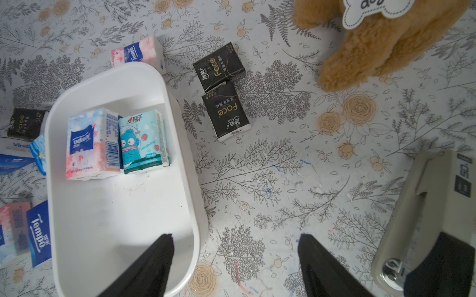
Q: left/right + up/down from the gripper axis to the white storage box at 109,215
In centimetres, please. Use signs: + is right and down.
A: -18.2, 9.9
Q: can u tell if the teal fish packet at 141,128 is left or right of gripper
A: left
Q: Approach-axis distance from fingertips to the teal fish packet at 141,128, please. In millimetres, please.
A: 144
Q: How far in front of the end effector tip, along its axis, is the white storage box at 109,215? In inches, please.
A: 4.3
